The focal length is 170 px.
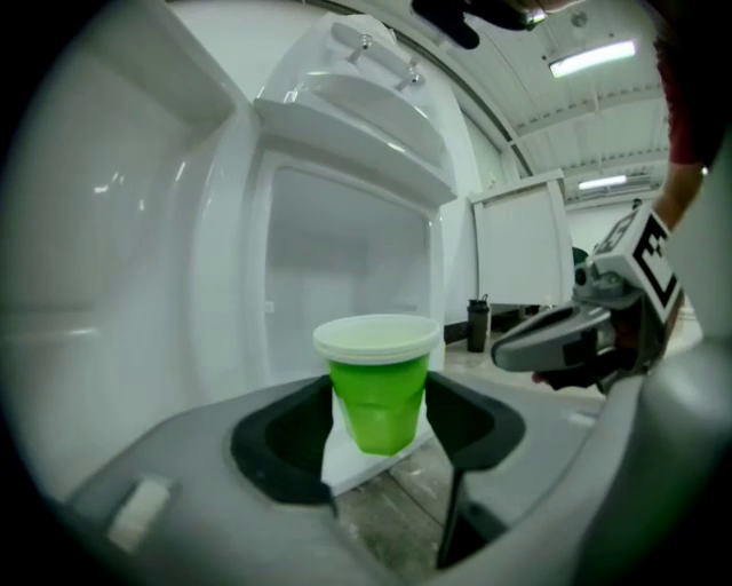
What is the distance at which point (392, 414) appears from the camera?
9.4 cm

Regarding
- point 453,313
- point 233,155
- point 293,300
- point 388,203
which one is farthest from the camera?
point 453,313

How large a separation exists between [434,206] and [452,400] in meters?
0.303

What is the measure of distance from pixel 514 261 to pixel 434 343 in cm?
95.3

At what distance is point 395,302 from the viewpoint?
327mm

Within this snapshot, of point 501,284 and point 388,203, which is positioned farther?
point 501,284

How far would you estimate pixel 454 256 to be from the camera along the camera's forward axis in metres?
0.766

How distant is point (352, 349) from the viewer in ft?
0.273

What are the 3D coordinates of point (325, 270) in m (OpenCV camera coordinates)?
(-0.094, -0.041, 0.335)

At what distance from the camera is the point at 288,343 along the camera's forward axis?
0.939 ft

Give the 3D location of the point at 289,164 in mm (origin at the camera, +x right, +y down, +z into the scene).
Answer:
(-87, -135, 148)

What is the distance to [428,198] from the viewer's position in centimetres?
27.4

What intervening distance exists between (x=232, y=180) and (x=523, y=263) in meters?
1.044

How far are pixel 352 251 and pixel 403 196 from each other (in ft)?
0.538

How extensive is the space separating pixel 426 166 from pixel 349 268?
0.239 m

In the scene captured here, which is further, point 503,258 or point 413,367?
point 503,258

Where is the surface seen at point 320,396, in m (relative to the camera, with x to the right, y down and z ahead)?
(-0.029, 0.060, 0.087)

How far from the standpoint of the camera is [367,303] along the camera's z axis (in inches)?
15.19

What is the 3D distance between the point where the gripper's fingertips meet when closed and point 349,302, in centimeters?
26.3

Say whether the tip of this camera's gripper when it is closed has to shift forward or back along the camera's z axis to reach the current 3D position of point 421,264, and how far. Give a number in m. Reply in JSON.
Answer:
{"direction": "forward", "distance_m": 0.174}

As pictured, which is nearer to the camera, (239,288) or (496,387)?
(496,387)

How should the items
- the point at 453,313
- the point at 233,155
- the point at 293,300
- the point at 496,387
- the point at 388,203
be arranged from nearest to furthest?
the point at 496,387 < the point at 233,155 < the point at 388,203 < the point at 293,300 < the point at 453,313

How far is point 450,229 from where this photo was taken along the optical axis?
0.751 m

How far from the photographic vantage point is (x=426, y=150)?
0.197 metres

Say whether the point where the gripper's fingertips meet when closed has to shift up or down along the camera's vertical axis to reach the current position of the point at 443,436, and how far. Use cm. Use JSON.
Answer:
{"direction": "down", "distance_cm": 3.6}

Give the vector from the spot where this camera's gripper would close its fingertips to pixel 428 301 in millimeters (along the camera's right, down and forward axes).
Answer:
(85, -36, 170)

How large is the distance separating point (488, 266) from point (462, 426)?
0.987m
